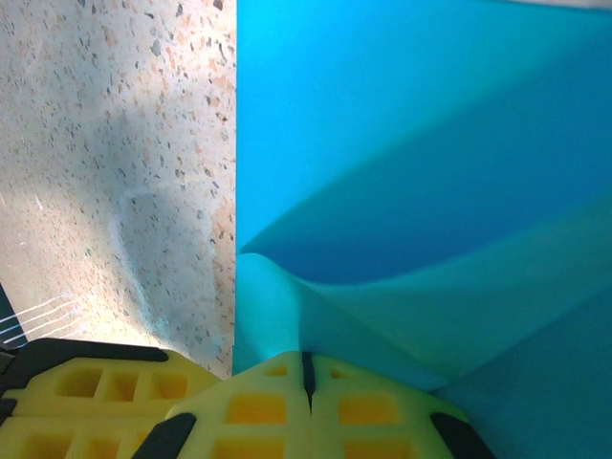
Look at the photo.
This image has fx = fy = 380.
> Which object lies further away from the lens, the surface at [91, 95] or the surface at [299, 129]? Tell me briefly.
The surface at [91, 95], by depth.
> If I'm looking through this camera, how far away is the surface at [278, 406] in metres? Tell me briefly.
Estimated at 0.069 metres.
> Which is nearer to the camera, would you say: the surface at [193, 159] or the surface at [73, 204]? Tell me briefly.
The surface at [193, 159] is closer to the camera.
> Judging by depth only, is the surface at [28, 138] nearer to the viewer than the surface at [214, 69]? (Y/N)
N
> So how far is the surface at [28, 138] from the surface at [91, 95] in metres? Tell me briefly.
Somewhere around 0.103 metres.
